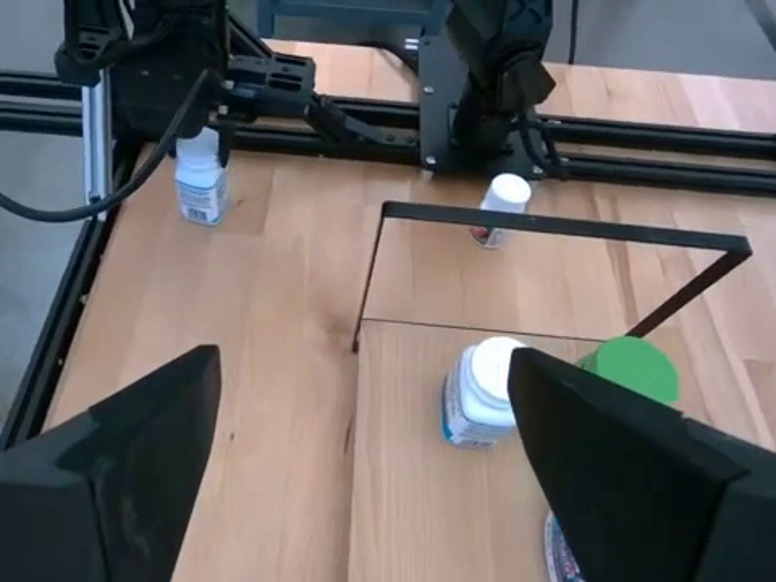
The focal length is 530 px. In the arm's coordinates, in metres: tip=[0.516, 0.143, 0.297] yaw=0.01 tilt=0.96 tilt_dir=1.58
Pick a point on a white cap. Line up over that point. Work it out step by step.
White cap: at (489, 358)
Spot straight below the gripper: (325, 564)
Gap right in the picture ~ 0.091 m
Gap up in the picture ~ 0.092 m
Picture right, in the arm's axes = (cos(yaw), sin(yaw)) = (cos(0.01), sin(0.01)) = (1.000, 0.010)
Picture up, in the arm's axes = (-sin(yaw), cos(yaw)) = (-0.010, 1.000)
Move = gap right * picture right + gap up * picture up = 0.091 * (1.000, 0.010) + 0.092 * (-0.010, 1.000) = (0.090, 0.093) m
New position = tip + move = (0.516, 0.143) + (0.090, 0.093) = (0.606, 0.236) m
Distance to move = sqrt(0.090**2 + 0.093**2) = 0.129 m
Lined up already (within 0.02 m)? 0.129 >= 0.02, so no
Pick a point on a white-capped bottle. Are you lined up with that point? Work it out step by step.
White-capped bottle: at (202, 191)
Spot straight below the gripper: (325, 564)
Gap right in the picture ~ -0.108 m
Gap up in the picture ~ 0.286 m
Picture right, in the arm's axes = (cos(yaw), sin(yaw)) = (cos(0.01), sin(0.01)) = (1.000, 0.010)
Picture up, in the arm's axes = (-sin(yaw), cos(yaw)) = (-0.010, 1.000)
Move = gap right * picture right + gap up * picture up = -0.108 * (1.000, 0.010) + 0.286 * (-0.010, 1.000) = (-0.111, 0.285) m
New position = tip + move = (0.516, 0.143) + (-0.111, 0.285) = (0.405, 0.428) m
Distance to move = sqrt((-0.111)**2 + 0.285**2) = 0.306 m
Lined up (within 0.02 m)? 0.306 >= 0.02, so no
